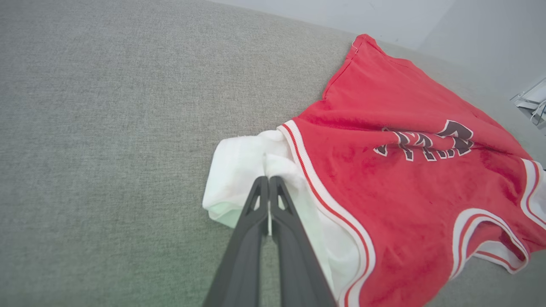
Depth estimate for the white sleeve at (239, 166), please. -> 140 millimeters
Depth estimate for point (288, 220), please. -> 73 millimeters
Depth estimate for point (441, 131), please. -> 216 millimeters
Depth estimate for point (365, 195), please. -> 161 millimeters
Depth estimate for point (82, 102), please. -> 152 millimeters
